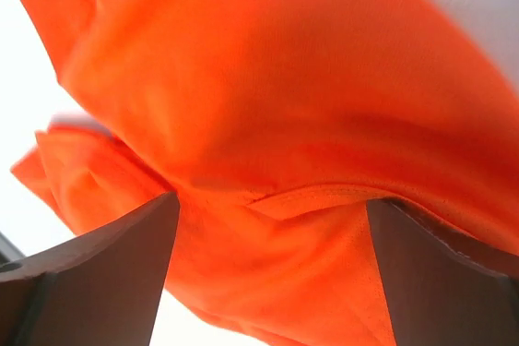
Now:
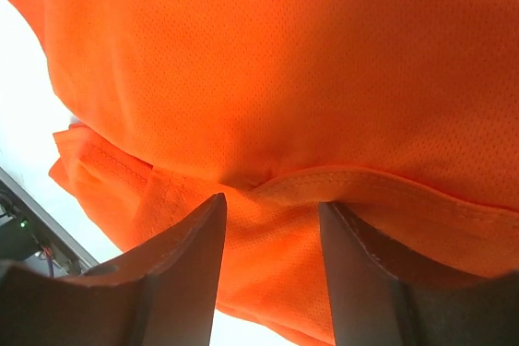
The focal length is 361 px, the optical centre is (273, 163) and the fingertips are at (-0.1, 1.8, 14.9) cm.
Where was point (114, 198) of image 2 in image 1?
[107, 208]
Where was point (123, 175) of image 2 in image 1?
[130, 187]
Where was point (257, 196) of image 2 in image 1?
[259, 212]
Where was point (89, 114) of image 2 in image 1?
[121, 126]
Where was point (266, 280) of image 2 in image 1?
[272, 291]
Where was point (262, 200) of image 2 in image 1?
[264, 216]
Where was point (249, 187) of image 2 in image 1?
[250, 201]
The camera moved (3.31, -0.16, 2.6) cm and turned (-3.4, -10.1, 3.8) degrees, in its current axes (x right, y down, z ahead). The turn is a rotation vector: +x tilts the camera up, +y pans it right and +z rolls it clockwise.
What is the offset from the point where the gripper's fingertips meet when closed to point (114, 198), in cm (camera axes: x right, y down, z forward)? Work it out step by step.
Same point in image 1: (107, 208)
Lens distortion: small
With the camera's turn undone = (107, 208) rotated by (3.4, 10.1, -3.8) degrees = (182, 192)
Disparity in x = 182 - 114 = 68 px
Pixels from centre = 182 - 273 = -91 px
Depth = (focal length * move right - pixels from centre * move ahead) / disparity = (361 * 3.31 - (-91) * 2.6) / 68 = (1194.91 - (-236.6)) / 68 = 1431.51 / 68 = 21.1 cm
Right of the camera = (x - centre x) * depth / focal length = (114 - 273) * 21.1 / 361 = -9.3 cm
Down from the camera = (y - centre y) * depth / focal length = (198 - 163) * 21.1 / 361 = 2.0 cm
From the fingertips = (right, down, depth) - fingertips = (-9.3, 2.0, 21.1) - (-0.1, 1.8, 14.9) = (-9.2, 0.2, 6.2) cm
If I closed now, would that point be between the fingertips? no
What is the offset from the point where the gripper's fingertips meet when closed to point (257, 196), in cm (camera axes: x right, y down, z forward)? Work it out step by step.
Same point in image 1: (259, 212)
Lens distortion: small
With the camera's turn undone = (259, 212) rotated by (3.4, 10.1, -3.8) degrees = (325, 189)
Disparity in x = 325 - 257 = 68 px
Pixels from centre = 325 - 273 = 52 px
Depth = (focal length * move right - pixels from centre * move ahead) / disparity = (361 * 3.31 - 52 * 2.6) / 68 = (1194.91 - 135.2) / 68 = 1059.71 / 68 = 15.6 cm
Right of the camera = (x - centre x) * depth / focal length = (257 - 273) * 15.6 / 361 = -0.7 cm
Down from the camera = (y - centre y) * depth / focal length = (196 - 163) * 15.6 / 361 = 1.4 cm
From the fingertips = (right, down, depth) - fingertips = (-0.7, 1.4, 15.6) - (-0.1, 1.8, 14.9) = (-0.6, -0.4, 0.7) cm
If I closed now, would that point be between the fingertips? maybe
